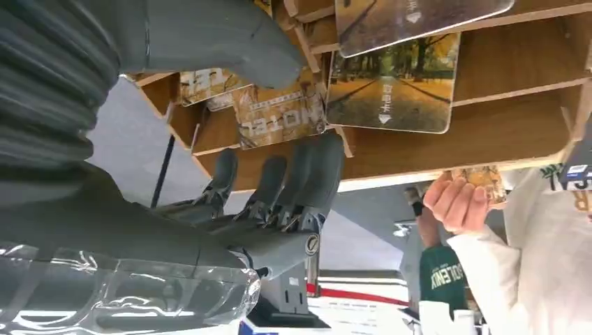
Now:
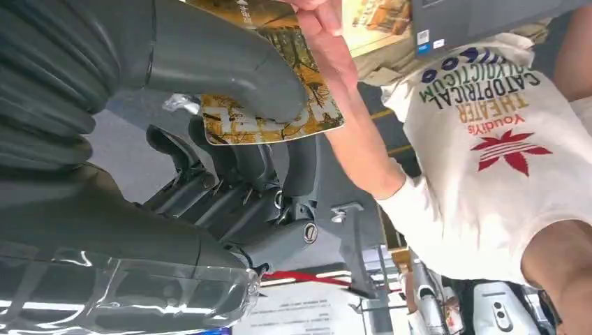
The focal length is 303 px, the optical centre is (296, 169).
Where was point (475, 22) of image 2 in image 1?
out of view
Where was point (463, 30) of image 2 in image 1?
out of view
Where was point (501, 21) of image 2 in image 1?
out of view
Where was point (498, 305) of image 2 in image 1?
out of view
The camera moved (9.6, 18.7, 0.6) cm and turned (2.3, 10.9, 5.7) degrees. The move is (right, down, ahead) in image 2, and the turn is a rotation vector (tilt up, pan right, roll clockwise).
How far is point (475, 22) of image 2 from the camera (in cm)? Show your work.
Same point in image 1: out of view, so can't triangulate
Estimated depth ≈ 44.4 cm
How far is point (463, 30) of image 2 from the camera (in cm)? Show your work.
Same point in image 1: out of view, so can't triangulate
Estimated depth ≈ 45.3 cm
